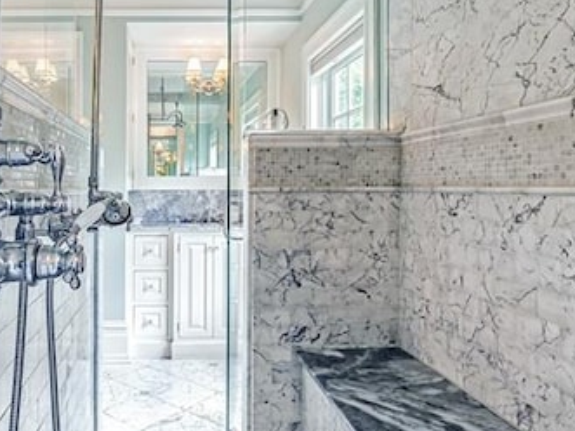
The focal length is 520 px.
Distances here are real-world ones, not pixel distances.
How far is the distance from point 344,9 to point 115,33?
152 centimetres

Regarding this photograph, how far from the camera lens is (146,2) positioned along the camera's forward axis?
313cm

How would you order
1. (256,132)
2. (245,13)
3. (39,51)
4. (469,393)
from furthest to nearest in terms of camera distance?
(245,13), (256,132), (469,393), (39,51)

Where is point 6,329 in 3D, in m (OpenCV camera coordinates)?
(-0.56, 0.23, 0.96)

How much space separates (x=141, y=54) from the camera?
135 inches

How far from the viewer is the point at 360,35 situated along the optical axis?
2.34 meters

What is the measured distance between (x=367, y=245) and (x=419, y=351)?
39cm

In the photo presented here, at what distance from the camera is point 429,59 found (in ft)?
5.75

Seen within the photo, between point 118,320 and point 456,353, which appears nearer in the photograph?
point 456,353

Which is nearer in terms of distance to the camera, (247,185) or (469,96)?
(469,96)

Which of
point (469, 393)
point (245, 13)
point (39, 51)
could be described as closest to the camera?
point (39, 51)

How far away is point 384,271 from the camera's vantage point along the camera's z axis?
6.49 ft

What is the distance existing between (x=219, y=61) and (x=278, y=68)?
47 centimetres

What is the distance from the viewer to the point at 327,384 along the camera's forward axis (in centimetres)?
165

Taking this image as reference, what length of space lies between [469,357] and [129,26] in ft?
8.90

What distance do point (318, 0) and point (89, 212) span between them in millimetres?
2031

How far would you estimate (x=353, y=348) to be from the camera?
1.96 meters

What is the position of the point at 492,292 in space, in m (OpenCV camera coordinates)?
(0.51, 0.19, 1.45)

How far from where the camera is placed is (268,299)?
1916mm

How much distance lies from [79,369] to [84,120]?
98cm

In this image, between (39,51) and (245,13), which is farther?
(245,13)

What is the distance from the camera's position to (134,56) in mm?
3385

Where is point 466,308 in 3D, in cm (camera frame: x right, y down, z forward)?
(48, 25, 157)
